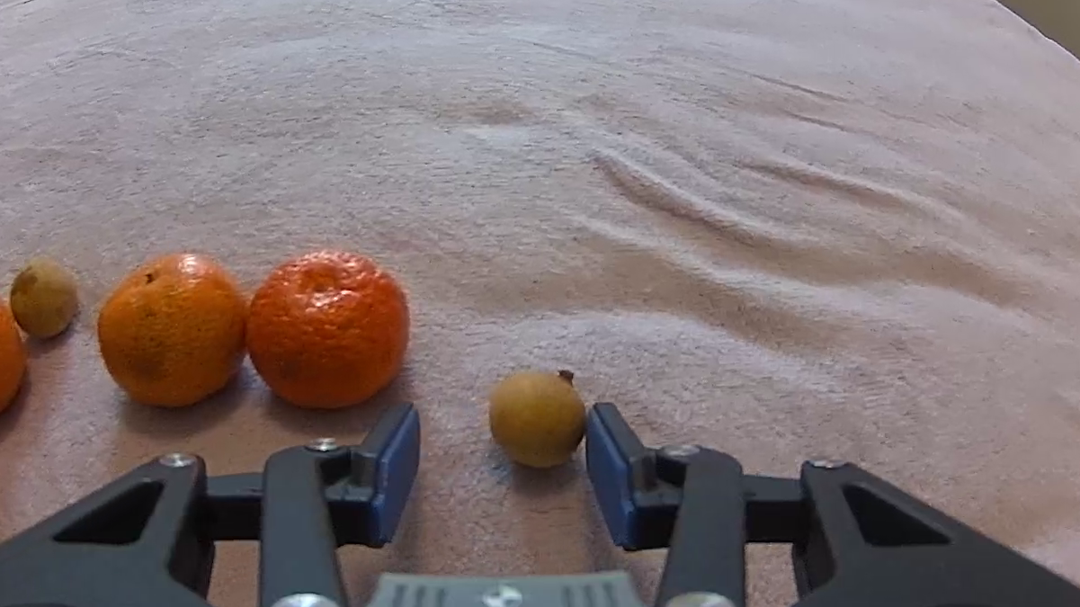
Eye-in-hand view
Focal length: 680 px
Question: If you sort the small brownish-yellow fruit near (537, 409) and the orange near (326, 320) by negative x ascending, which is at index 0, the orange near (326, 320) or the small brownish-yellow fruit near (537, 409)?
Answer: the small brownish-yellow fruit

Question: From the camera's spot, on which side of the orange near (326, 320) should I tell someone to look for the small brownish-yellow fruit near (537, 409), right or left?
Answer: right

